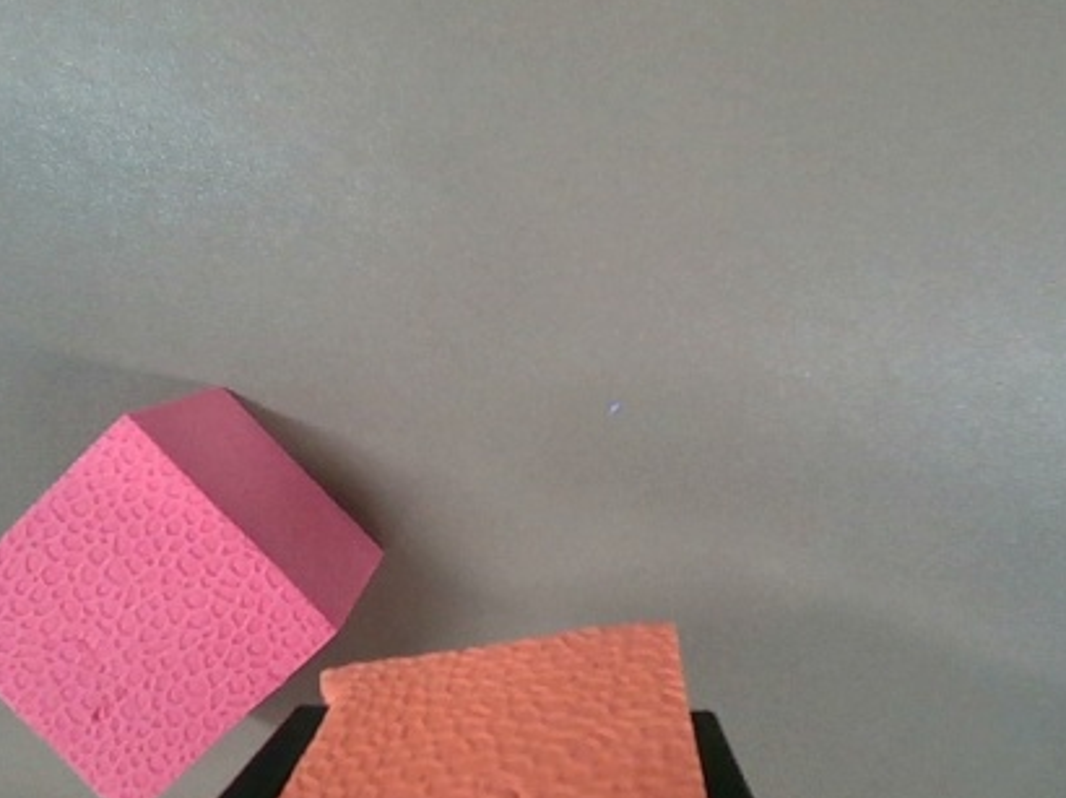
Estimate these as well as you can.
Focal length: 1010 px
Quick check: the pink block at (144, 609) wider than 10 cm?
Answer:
No
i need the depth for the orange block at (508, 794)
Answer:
11.7 cm
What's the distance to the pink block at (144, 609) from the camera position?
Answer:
19.8 cm
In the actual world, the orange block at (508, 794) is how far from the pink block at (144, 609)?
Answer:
11.2 cm
